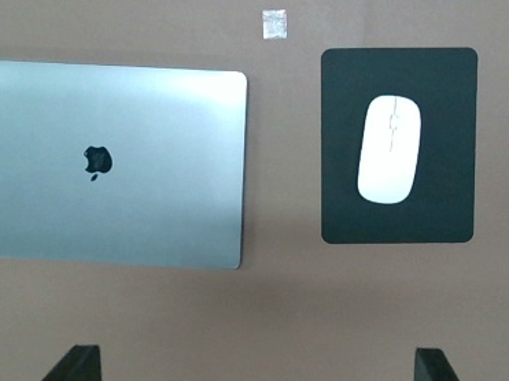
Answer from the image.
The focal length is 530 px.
Q1. Suppose the mouse gets carried past the laptop to its far side. Would it go left or right across the image?
A1. left

Q2. If a scanner moves across this frame right to left, which of the mouse or the laptop gets scanned earlier?
A2. the mouse

Q3. To describe the mouse compared to the laptop in real life, which word is inaccurate, bigger or smaller?
A3. bigger

